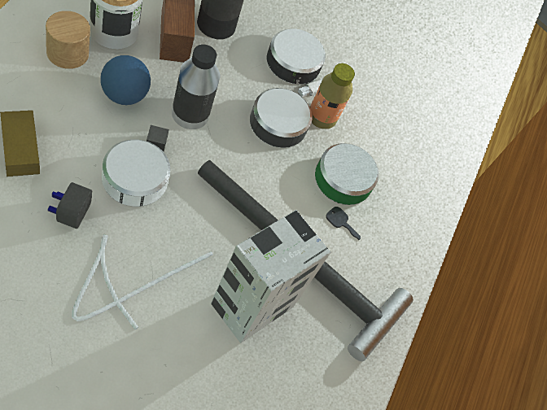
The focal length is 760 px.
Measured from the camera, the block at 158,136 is 100.2 cm away.
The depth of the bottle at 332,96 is 104.5 cm.
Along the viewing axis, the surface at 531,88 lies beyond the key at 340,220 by 121.5 cm.
